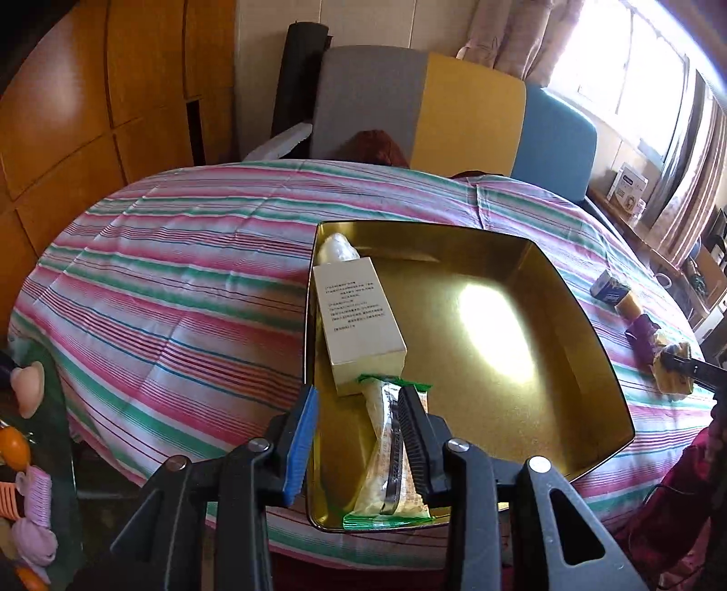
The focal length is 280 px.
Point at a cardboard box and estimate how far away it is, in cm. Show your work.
Position in the image: (364, 341)
Edge pixels: (324, 332), (393, 317)
Size in the image = sqrt((393 - 324)^2 + (332 - 317)^2) = 71 px
True size ≈ 5.0 cm
Distance from the camera = focal length * true size / size in the image = 280 * 5.0 / 71 = 19.7 cm
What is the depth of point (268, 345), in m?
0.242
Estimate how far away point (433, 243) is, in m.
0.317
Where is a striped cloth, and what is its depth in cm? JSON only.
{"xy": [165, 304], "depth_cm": 26.2}
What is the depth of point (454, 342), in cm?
26.2
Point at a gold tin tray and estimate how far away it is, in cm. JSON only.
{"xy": [513, 360], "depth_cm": 25.3}
